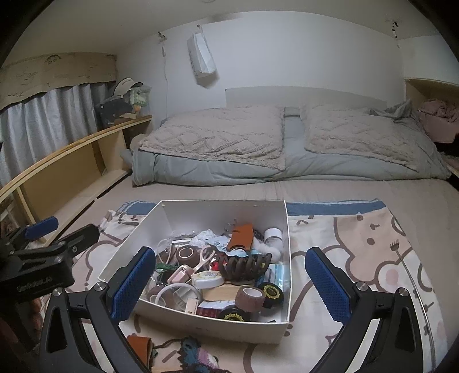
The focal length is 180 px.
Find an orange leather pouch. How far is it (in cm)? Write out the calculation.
Location: (241, 237)
Endpoints: (230, 237), (254, 237)
Apparent size = 254 - 230 = 24 px
Physical size ≈ 4.7 cm
Depth = focal length * physical size / apparent size = 180 * 4.7 / 24 = 35.2 cm
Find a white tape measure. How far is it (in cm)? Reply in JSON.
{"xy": [208, 278], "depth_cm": 25.3}
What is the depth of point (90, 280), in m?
0.30
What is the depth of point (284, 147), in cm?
74.7
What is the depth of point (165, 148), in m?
0.75
